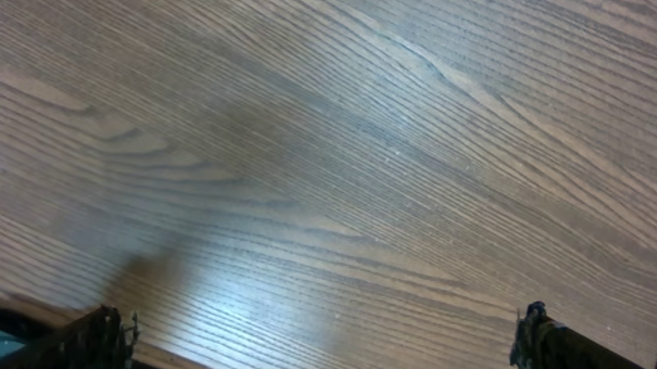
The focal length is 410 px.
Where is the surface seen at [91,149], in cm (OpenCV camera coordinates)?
(-19.6, -2.9, 33.4)

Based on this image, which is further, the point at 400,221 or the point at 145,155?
the point at 400,221

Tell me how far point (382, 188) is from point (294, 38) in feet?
0.48

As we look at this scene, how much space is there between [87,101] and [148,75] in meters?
0.05

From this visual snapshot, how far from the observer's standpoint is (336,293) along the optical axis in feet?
1.24

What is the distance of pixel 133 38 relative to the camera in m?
0.32

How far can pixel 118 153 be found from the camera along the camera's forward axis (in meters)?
0.34

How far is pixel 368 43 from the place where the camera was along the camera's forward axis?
13.04 inches

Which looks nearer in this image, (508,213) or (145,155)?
(145,155)

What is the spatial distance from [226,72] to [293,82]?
0.177ft

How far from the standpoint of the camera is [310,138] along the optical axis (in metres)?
0.34

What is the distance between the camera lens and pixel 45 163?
1.098ft

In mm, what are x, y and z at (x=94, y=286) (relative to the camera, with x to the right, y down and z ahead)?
(-209, 92, 361)

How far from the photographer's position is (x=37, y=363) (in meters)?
0.07

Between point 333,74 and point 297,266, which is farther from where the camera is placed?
point 297,266

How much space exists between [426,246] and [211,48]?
0.826ft

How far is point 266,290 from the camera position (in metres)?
0.37

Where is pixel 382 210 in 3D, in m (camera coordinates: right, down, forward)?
(0.048, 0.023, 0.364)

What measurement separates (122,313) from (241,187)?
0.534ft

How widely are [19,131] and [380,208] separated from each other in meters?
0.31

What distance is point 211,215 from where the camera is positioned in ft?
1.16
